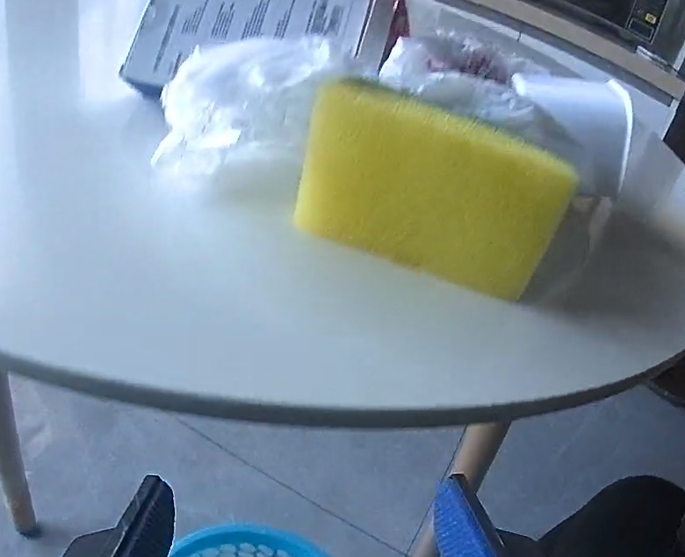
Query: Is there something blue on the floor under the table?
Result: Yes, there is.
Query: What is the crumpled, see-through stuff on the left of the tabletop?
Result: Clear plastic wrapping or a bag
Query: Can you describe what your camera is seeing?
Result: I see a yellow sponge standing on a round white table, with crumpled clear plastic, a white cup and a printed box behind it, and a blue basket on the tiled floor below.
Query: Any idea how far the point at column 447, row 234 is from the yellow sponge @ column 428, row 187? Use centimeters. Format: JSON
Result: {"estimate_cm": 1.9}
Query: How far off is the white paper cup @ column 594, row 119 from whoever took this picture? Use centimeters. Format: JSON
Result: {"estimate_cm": 23.7}
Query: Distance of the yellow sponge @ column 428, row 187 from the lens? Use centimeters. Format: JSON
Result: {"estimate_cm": 18.0}
